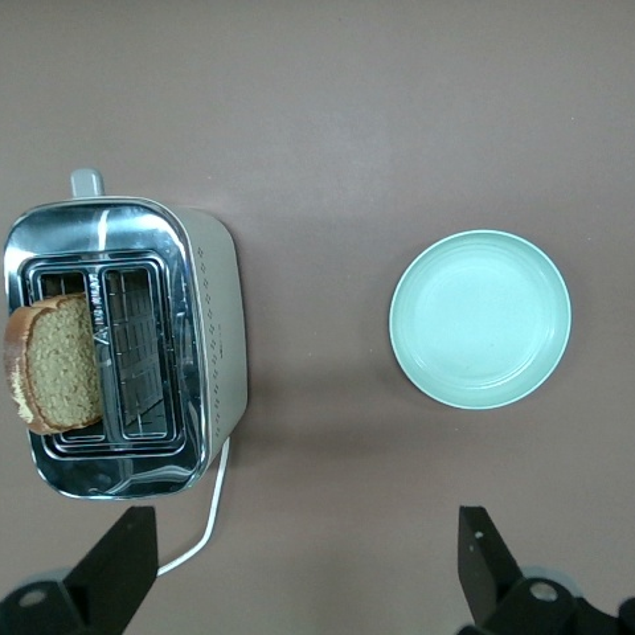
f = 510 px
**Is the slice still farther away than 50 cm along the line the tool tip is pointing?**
No

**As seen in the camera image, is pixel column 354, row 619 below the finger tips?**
Yes

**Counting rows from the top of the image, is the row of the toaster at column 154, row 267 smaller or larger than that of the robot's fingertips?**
Smaller

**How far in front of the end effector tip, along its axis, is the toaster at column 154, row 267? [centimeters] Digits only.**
24.4

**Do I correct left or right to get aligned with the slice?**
left

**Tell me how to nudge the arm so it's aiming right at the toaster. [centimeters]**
left: 13.7, up: 8.5

